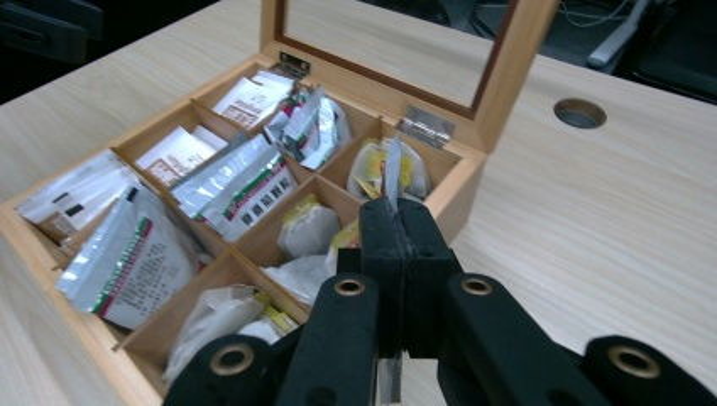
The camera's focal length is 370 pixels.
Query: 20 inches — is pixel column 695, row 207 closer than that to the camera?
A. No
B. Yes
Result: B. Yes
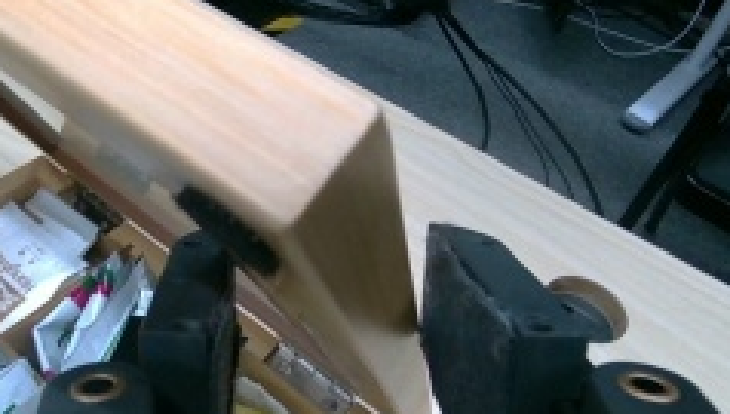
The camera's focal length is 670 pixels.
Query: 20 inches — is pixel column 102, row 351 closer than that to the camera?
A. No
B. Yes
Result: B. Yes
